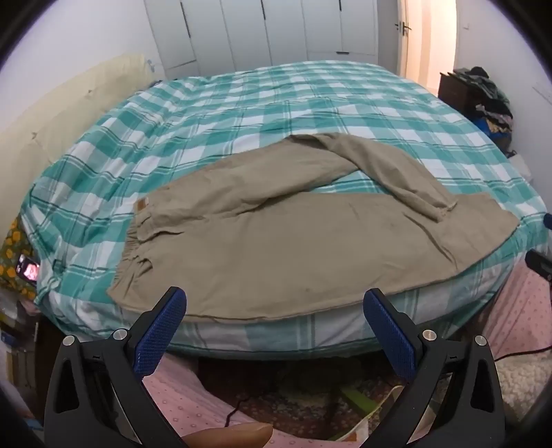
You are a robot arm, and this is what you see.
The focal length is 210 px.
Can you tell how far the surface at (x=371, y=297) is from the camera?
9.8 cm.
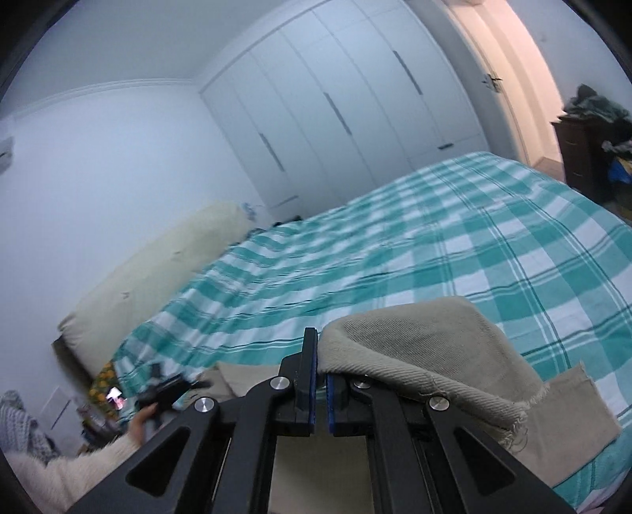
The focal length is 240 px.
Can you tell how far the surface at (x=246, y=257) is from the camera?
134.8 cm.
